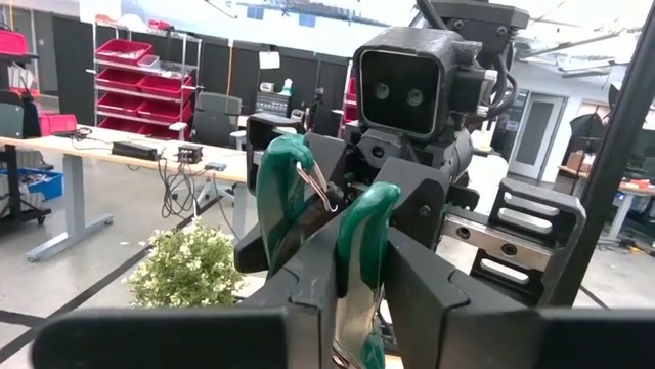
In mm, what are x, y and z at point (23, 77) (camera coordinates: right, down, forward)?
(-1980, -708, 2115)

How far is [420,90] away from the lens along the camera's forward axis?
0.161m

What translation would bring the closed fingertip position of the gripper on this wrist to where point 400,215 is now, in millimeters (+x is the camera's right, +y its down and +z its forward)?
(20, -7, 32)

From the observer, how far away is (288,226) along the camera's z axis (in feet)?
0.354

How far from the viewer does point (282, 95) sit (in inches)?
186.62

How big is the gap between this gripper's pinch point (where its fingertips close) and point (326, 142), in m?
0.075

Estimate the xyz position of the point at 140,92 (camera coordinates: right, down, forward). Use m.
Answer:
(-2.586, -1.290, 4.485)

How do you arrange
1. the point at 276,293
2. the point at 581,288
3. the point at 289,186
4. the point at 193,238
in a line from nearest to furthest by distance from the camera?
the point at 276,293 < the point at 289,186 < the point at 193,238 < the point at 581,288

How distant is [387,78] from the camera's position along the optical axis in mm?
165

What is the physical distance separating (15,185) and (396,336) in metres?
3.163

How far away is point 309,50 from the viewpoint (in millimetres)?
4904

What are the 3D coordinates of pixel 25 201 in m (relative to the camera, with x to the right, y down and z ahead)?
(-2.286, 0.105, 2.455)

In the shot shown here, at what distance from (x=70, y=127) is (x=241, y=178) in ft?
4.277

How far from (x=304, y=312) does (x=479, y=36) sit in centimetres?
20.8

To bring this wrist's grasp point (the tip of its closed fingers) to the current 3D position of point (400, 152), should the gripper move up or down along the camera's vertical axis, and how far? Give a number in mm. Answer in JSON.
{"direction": "up", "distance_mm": 37}

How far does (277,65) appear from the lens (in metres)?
4.768

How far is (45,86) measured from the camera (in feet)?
15.061

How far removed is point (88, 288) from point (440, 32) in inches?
96.64

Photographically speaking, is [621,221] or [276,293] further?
[621,221]

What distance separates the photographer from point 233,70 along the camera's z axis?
4791mm

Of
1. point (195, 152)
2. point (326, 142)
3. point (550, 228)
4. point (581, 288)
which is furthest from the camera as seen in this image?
point (581, 288)

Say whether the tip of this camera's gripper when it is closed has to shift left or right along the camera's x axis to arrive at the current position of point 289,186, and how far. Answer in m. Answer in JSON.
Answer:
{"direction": "left", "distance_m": 0.023}

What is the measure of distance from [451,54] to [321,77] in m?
4.765

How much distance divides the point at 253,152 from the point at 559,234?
16.9 centimetres

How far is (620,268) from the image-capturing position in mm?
3530

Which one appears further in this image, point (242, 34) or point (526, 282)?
point (242, 34)

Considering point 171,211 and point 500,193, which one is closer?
point 500,193
